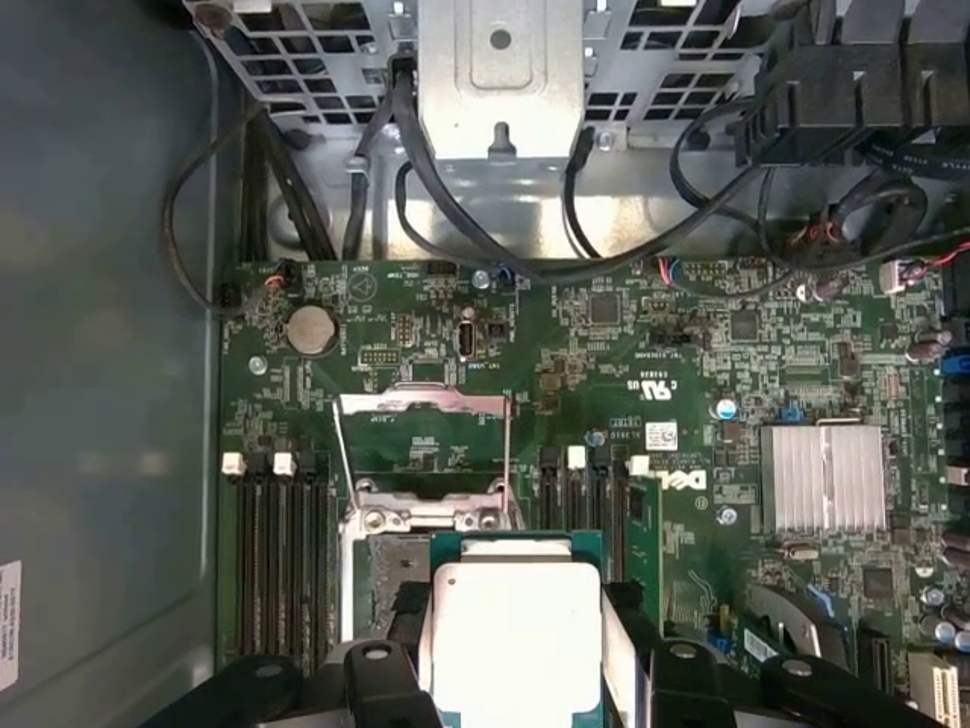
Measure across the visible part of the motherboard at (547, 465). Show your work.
Actual size ≈ 29.1 cm
Edge pixels: (221, 456), (940, 478)
Size in the image = sqrt((940 - 221)^2 + (478 - 456)^2) = 719 px
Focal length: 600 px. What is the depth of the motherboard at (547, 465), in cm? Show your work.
Distance = focal length * actual size / size in the image = 600 * 29.1 / 719 = 24.3 cm
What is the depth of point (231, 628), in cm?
24.6
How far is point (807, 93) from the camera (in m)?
0.18
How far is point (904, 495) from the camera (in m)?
0.24
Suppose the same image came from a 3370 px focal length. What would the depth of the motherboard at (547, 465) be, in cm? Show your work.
Distance = focal length * actual size / size in the image = 3370 * 29.1 / 719 = 136.4 cm
